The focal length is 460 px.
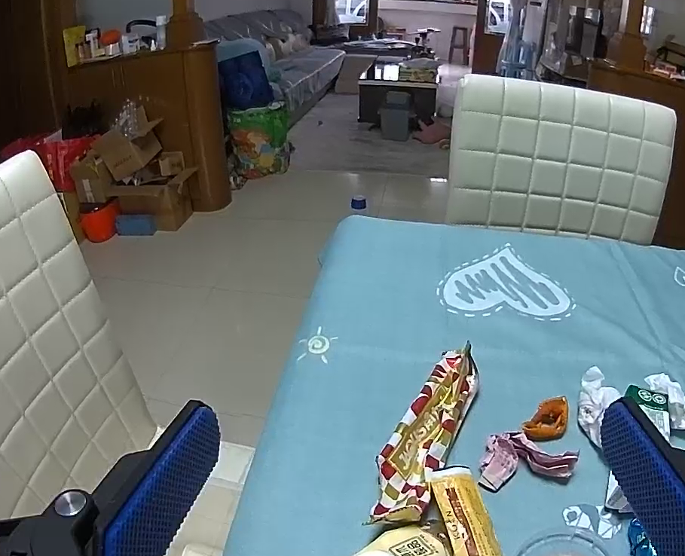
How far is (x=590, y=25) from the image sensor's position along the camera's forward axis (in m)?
3.396

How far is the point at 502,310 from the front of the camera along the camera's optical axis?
0.499 meters

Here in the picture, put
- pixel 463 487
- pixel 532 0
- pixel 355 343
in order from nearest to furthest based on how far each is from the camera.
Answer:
pixel 463 487 < pixel 355 343 < pixel 532 0

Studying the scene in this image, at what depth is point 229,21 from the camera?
3.738 metres

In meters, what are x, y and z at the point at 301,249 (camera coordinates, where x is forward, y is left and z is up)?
(2.072, 0.186, 0.126)

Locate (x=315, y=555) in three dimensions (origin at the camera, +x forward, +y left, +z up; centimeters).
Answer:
(28.9, 2.5, -19.6)

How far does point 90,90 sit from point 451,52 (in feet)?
15.415

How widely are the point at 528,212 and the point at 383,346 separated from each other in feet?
1.420

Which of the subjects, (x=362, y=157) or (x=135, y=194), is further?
(x=362, y=157)

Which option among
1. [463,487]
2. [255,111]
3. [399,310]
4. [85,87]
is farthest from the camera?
[255,111]

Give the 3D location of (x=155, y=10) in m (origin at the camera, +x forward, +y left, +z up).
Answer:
(1.990, 1.020, 1.367)

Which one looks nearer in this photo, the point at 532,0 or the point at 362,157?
the point at 362,157

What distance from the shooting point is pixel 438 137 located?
3.175 metres

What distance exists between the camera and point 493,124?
0.687 meters

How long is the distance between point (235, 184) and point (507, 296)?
2.325 meters

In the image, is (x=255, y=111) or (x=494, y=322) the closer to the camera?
(x=494, y=322)

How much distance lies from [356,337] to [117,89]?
2.218 metres

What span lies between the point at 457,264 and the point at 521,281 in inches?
3.30

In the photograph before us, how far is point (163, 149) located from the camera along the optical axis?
2.207m

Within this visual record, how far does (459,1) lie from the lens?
498.4 cm

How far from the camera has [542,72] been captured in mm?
4061

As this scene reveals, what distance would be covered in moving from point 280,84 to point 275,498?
3088 mm

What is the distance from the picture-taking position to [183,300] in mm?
1793
